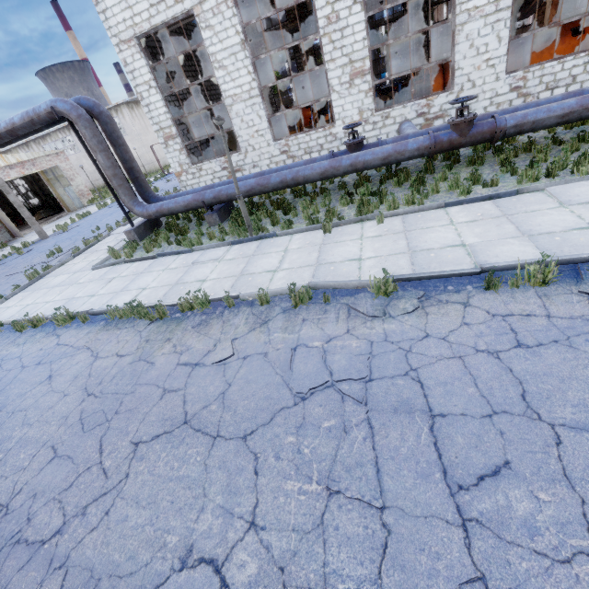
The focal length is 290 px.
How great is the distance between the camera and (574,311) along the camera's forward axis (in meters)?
3.83

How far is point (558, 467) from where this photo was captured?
2576 millimetres

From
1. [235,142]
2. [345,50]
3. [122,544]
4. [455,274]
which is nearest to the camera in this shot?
[122,544]

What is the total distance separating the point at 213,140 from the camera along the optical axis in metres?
17.5

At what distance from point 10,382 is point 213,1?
13896 millimetres

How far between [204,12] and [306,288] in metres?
12.4

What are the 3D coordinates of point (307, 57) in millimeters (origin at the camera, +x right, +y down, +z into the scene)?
(1170, -20771, 25812)

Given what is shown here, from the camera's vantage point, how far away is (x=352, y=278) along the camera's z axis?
5.88 m

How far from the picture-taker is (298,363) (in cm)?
435

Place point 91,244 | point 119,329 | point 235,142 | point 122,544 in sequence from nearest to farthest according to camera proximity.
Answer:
point 122,544 < point 119,329 < point 91,244 < point 235,142

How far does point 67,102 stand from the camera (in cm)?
995

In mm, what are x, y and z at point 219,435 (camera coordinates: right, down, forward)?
(-959, 1805, 3764)

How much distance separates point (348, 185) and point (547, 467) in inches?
400

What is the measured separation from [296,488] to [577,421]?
280 centimetres

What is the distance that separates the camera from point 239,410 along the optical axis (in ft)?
13.1

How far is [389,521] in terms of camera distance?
2.56 meters

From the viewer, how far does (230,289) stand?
6895 mm

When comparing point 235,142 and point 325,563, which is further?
point 235,142

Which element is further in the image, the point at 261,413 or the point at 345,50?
the point at 345,50

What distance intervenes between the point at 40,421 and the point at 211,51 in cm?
1380

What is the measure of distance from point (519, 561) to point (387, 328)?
275 centimetres

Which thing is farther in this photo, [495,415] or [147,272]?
[147,272]

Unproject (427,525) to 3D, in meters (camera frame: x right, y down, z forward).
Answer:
(1.12, 1.93, 2.47)
